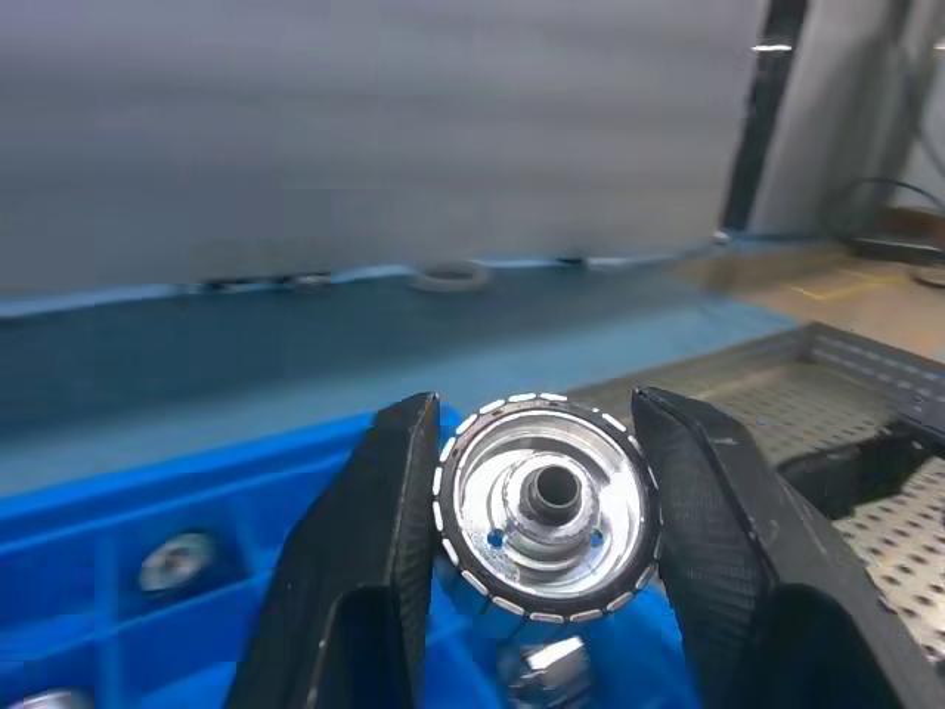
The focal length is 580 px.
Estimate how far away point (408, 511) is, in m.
0.071
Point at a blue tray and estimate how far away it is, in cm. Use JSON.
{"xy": [129, 634], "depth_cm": 20.6}
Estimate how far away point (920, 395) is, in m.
0.484
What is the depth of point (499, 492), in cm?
9.0
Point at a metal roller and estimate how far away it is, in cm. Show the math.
Location: (547, 508)
Opposite edges: (539, 395), (552, 635)
Size in the image = √((552 - 539)² + (635 - 395)²) = 240 px
True size ≈ 3.7 cm
Depth = focal length · true size / size in the image = 580 · 3.7 / 240 = 8.9 cm
